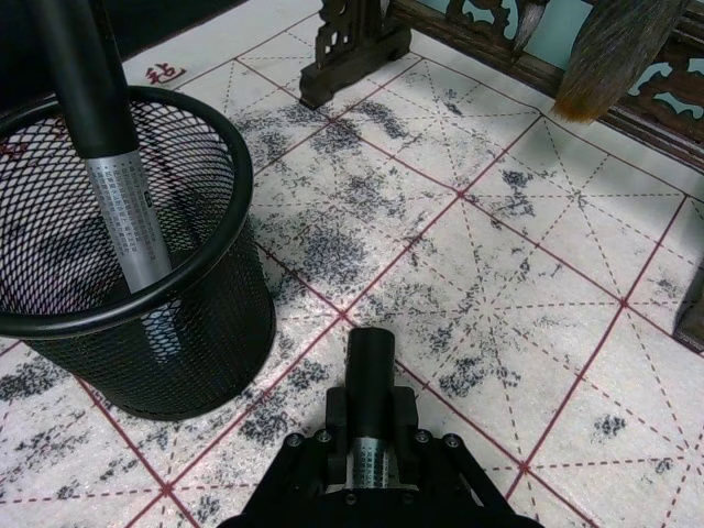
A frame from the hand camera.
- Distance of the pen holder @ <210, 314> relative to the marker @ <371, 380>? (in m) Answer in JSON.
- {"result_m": 0.065}
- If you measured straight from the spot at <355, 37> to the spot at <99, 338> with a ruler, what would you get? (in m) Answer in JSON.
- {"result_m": 0.241}
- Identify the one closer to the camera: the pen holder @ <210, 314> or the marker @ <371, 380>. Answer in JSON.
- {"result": "pen holder"}
